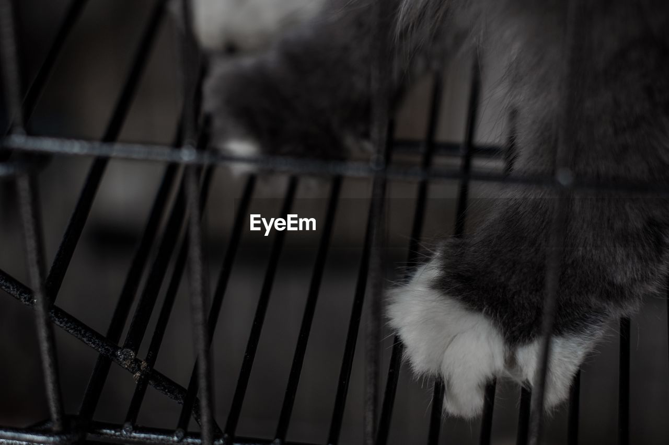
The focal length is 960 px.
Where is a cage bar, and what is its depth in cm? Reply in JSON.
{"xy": [308, 312], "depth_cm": 28.3}
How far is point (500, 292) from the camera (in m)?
0.28
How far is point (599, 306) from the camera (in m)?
0.28
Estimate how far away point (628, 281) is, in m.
0.27
